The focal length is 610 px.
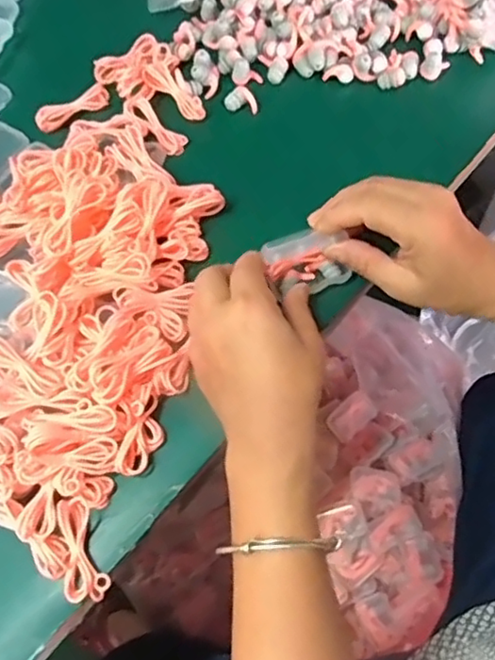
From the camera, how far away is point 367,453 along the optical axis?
64.6 centimetres

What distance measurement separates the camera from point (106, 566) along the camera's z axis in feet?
1.134

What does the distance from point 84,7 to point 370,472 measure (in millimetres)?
507

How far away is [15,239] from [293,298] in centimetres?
19.8

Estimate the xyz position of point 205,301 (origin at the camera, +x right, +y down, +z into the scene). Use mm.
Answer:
(-24, -16, 356)

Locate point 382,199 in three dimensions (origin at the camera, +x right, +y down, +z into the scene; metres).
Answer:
(0.079, -0.075, 0.356)

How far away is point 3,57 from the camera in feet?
1.730

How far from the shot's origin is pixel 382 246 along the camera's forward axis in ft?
1.264

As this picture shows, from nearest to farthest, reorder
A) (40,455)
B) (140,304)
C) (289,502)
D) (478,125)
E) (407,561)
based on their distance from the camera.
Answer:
(289,502) < (40,455) < (140,304) < (478,125) < (407,561)

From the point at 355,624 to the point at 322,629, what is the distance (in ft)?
1.258

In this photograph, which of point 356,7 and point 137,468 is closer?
point 137,468

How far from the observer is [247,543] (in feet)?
0.995

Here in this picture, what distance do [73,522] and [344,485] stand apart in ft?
1.153

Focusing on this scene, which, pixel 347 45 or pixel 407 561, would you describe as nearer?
pixel 347 45

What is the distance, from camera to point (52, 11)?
54.9cm

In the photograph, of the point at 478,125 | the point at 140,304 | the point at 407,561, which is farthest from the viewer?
the point at 407,561

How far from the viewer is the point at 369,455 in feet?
2.119

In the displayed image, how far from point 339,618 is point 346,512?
0.302 meters

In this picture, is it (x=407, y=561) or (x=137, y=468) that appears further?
(x=407, y=561)

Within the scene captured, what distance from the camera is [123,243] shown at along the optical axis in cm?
40.1

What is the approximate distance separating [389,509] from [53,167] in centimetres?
45.8

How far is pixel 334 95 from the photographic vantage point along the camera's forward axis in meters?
0.494

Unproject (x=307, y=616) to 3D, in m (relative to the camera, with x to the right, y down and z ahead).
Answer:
(0.030, 0.141, 0.289)
